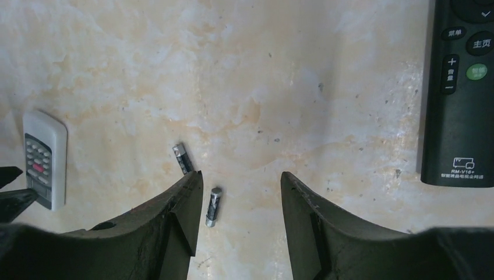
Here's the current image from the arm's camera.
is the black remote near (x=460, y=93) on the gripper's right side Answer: Yes
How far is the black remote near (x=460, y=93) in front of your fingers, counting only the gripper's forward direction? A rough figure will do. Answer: 4 cm along the approach axis.
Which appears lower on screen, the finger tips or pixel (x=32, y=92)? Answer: The finger tips are lower in the shot.
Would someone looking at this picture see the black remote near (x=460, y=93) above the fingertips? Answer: Yes.
